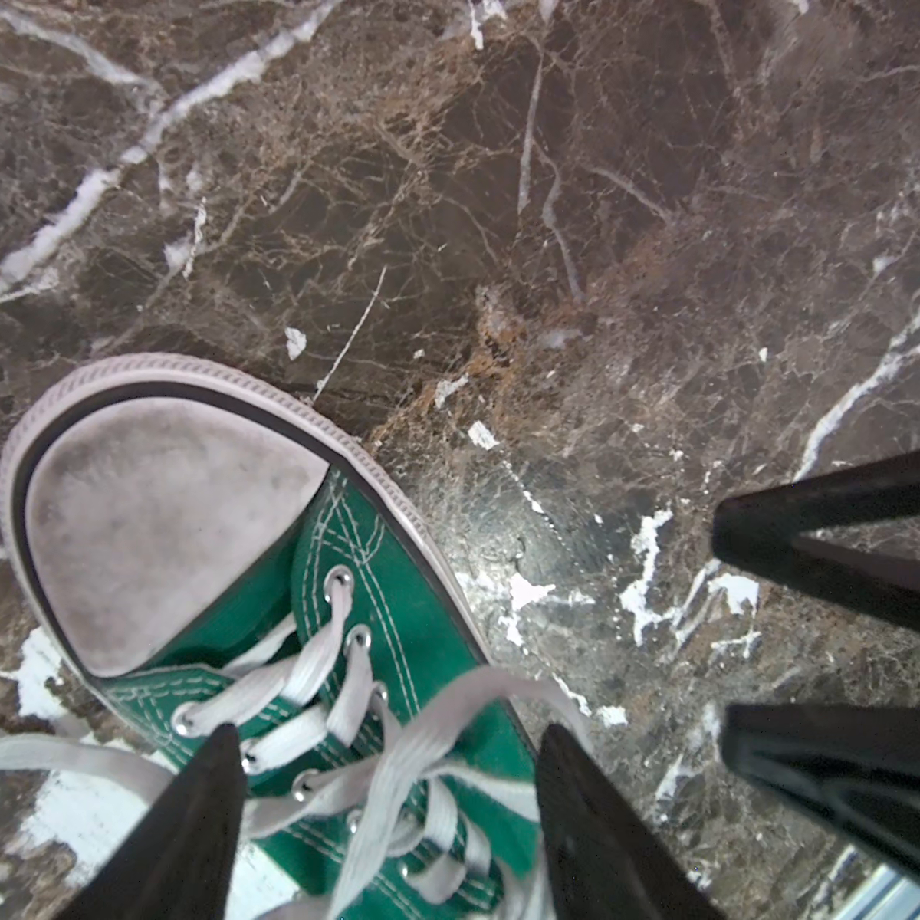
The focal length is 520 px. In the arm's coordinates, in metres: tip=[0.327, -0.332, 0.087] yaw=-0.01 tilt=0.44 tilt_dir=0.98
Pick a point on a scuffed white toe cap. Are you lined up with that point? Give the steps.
Scuffed white toe cap: at (169, 490)
Spot straight below the gripper: (342, 658)
Error right in the picture ≈ -0.038 m
Error up in the picture ≈ 0.043 m
Picture right, in the arm's axes = (cos(yaw), sin(yaw)) = (cos(-0.01), sin(-0.01)) = (1.000, -0.010)
Picture up, in the arm's axes = (-sin(yaw), cos(yaw)) = (0.010, 1.000)
Move = error right × picture right + error up × picture up = -0.038 × (1.000, -0.010) + 0.043 × (0.010, 1.000) = (-0.038, 0.043) m
New position = tip + move = (0.327, -0.332) + (-0.038, 0.043) = (0.289, -0.289) m
Length of the move = √((-0.038)² + 0.043²) = 0.057 m
Lined up (within 0.02 m)? 0.057 ≥ 0.02, so no
